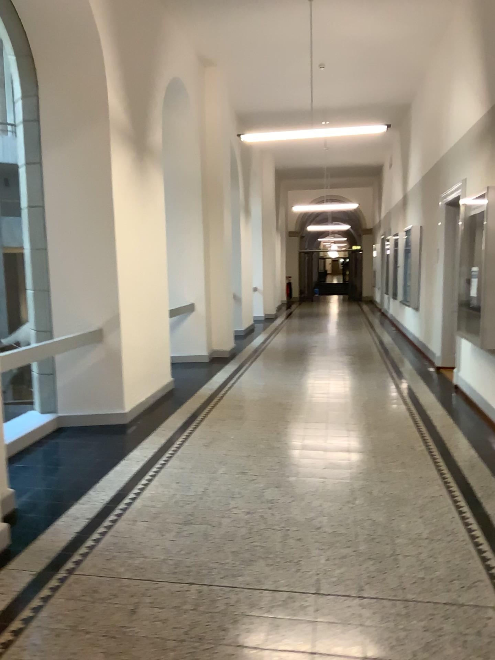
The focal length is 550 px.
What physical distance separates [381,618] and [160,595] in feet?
3.29

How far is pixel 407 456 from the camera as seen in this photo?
4.32 m

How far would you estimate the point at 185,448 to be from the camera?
459 cm

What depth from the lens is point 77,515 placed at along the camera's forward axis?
3.41 metres

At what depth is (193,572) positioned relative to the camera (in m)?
2.74

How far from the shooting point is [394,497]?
3.58 meters

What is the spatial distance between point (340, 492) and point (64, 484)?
192 cm

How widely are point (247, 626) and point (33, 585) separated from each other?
42.8 inches

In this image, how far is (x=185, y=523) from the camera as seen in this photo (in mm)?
3270

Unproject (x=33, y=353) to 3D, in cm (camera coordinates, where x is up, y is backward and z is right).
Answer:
(-19, -421, -164)

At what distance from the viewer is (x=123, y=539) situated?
3105mm

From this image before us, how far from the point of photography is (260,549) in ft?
9.68

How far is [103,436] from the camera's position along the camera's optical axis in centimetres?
494

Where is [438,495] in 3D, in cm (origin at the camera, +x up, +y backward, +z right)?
(-109, -361, 124)

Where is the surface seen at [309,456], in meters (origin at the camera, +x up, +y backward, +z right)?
(-1.02, -4.37, 0.48)
